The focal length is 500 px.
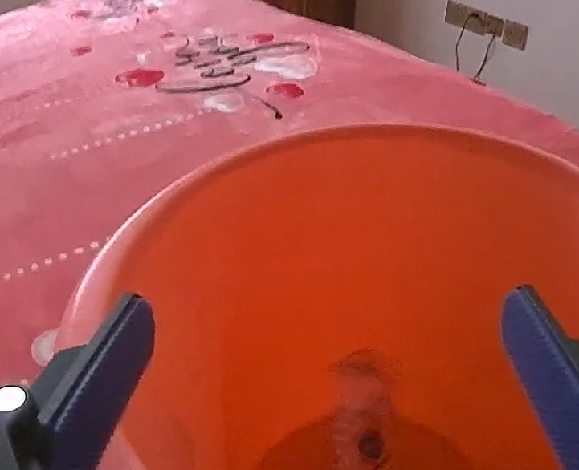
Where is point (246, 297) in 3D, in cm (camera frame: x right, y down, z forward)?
(-2.1, 3.0, 23.4)

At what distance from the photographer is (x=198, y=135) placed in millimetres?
664

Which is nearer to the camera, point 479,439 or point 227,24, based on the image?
point 479,439

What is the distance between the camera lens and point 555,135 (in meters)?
0.658

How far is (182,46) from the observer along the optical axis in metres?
0.911

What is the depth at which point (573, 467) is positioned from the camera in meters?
0.068

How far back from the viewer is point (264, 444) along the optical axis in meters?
0.267

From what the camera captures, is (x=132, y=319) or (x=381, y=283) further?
(x=381, y=283)

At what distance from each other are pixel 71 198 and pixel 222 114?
263 mm

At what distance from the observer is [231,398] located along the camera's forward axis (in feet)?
0.796

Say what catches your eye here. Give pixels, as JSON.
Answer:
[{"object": "clear crushed bottle", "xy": [363, 430]}]

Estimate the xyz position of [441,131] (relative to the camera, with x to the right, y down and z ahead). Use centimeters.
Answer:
(7.3, -4.9, 22.5)

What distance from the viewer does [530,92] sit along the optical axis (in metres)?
1.554

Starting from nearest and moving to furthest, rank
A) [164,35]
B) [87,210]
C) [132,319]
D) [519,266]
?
[132,319] → [519,266] → [87,210] → [164,35]

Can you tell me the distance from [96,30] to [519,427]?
117.2 centimetres

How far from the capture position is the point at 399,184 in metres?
0.236

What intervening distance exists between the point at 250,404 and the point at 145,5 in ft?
4.014

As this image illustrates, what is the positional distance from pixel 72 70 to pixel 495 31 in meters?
1.416
